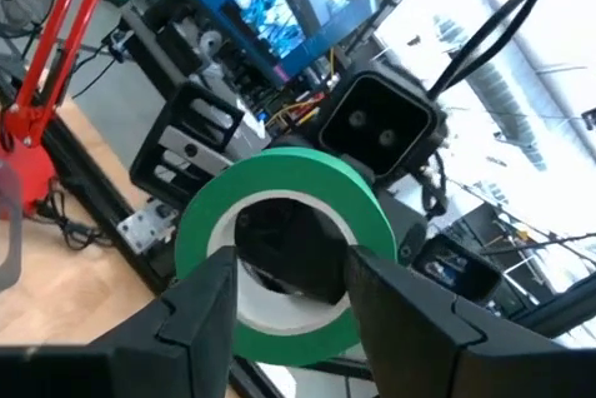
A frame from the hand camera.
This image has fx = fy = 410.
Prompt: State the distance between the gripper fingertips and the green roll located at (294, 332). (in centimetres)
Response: About 2.0cm from the green roll located at (294, 332).

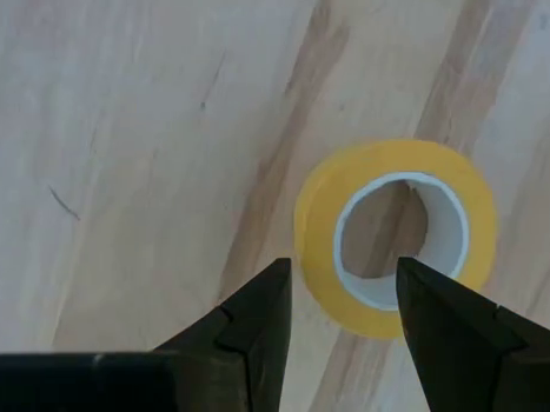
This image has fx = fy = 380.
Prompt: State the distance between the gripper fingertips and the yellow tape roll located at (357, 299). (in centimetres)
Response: About 1.2cm from the yellow tape roll located at (357, 299).

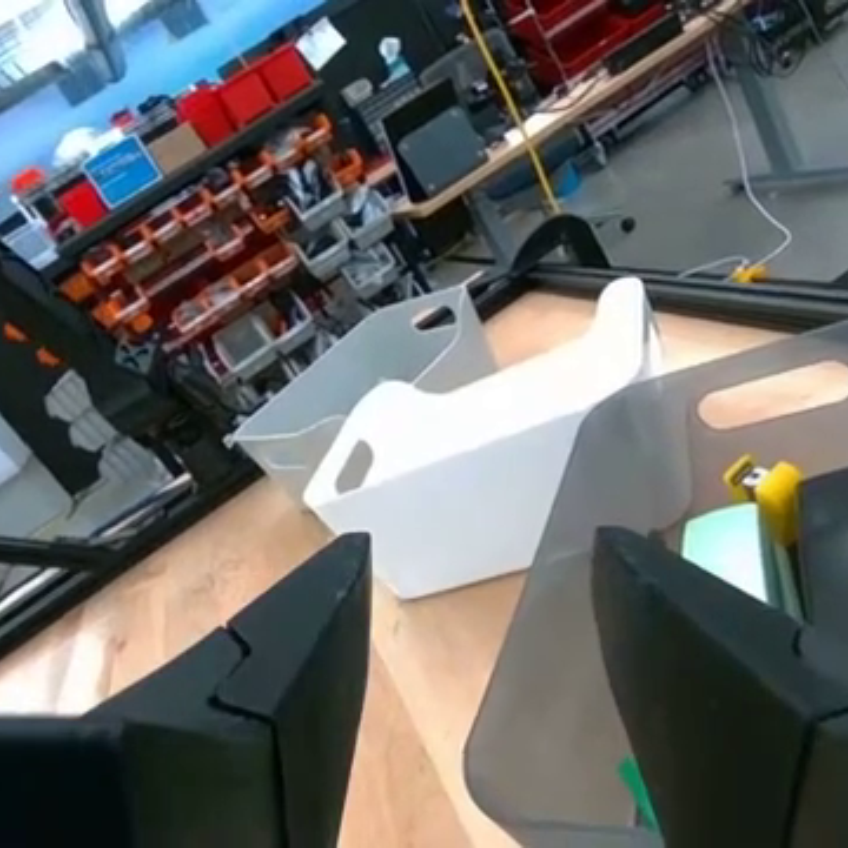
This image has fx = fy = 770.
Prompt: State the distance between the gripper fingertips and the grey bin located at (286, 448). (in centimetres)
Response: About 44.5cm from the grey bin located at (286, 448).

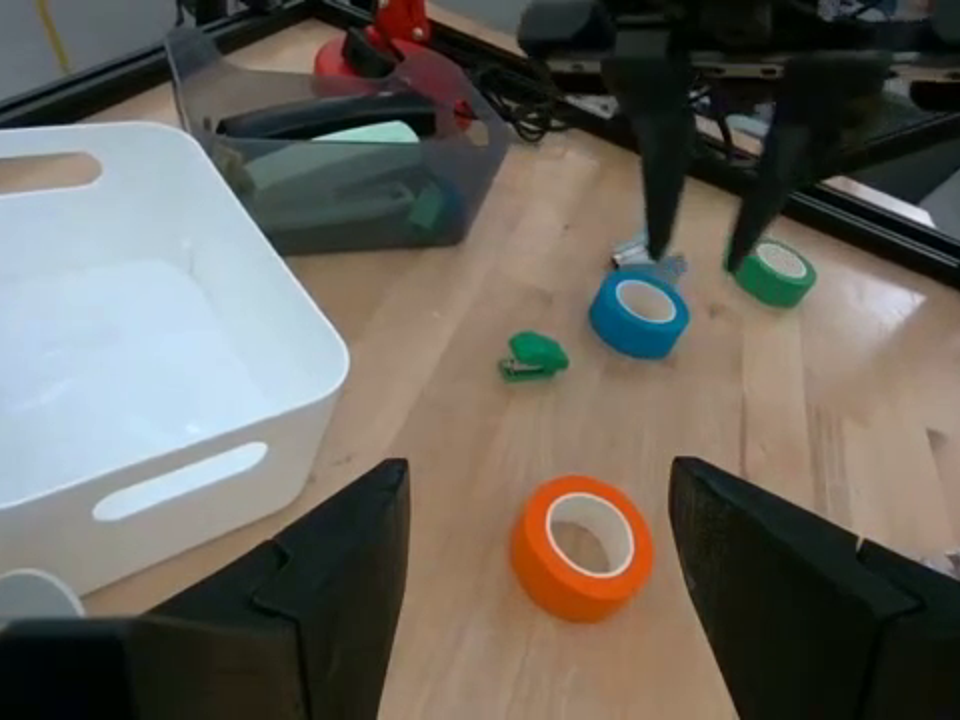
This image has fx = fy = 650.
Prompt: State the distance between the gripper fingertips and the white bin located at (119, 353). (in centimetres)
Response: About 28.5cm from the white bin located at (119, 353).

